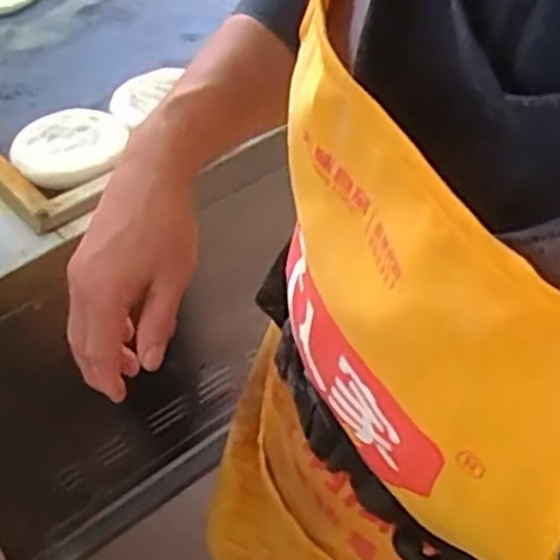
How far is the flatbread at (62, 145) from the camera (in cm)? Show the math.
Endpoints: (16, 169), (126, 124)
Real span ≈ 13.2 cm
Span in pixels = √((126 − 16)² + (169 − 124)²) = 119 px
Focal length ≈ 770 px
Depth = focal length × real span / span in pixels = 770 × 13.2 / 119 = 85.4 cm
